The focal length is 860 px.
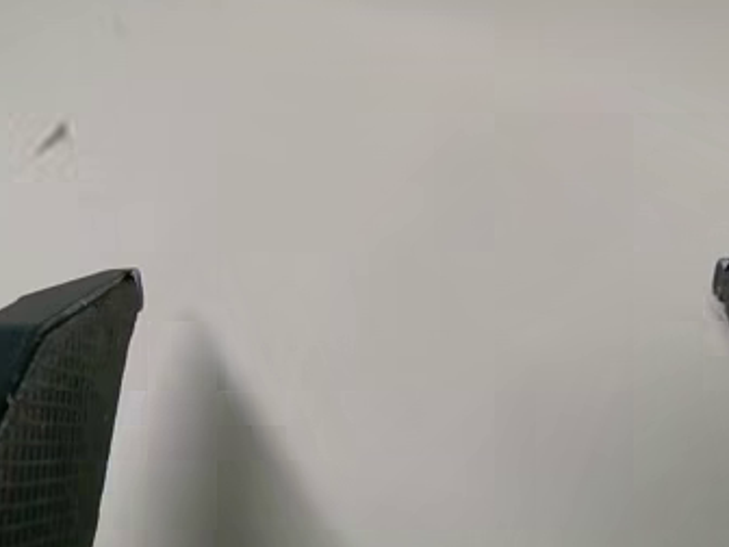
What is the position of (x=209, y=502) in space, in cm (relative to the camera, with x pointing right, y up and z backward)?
(-1.9, -2.7, -10.4)

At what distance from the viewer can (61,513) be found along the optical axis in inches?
2.98

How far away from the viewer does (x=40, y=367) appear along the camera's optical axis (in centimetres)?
7.2

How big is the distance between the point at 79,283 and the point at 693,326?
0.070 m

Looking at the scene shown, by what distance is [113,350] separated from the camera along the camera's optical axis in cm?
8.9

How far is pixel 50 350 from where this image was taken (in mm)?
74

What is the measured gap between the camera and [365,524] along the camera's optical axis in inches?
3.95

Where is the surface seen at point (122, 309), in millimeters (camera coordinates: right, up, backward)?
(-26, -4, -91)

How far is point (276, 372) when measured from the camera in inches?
4.36

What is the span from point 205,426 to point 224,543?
0.015 meters

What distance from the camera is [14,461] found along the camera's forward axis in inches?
2.60

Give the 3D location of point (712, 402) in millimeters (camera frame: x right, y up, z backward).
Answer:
(39, -14, -97)

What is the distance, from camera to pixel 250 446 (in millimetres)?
106

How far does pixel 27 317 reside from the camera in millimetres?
77
